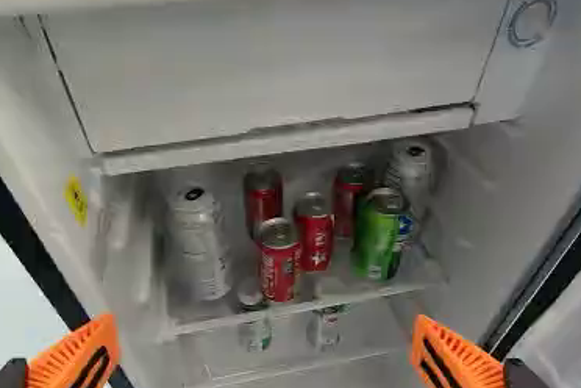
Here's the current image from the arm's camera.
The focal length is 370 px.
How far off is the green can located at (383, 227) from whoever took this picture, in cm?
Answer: 44.5 cm
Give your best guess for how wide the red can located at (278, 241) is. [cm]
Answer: 4.7 cm
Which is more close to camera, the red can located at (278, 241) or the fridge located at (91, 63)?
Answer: the fridge
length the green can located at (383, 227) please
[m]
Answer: 0.120 m
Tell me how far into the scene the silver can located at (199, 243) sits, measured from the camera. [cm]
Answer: 43.0 cm
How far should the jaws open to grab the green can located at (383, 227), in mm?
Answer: 66 mm
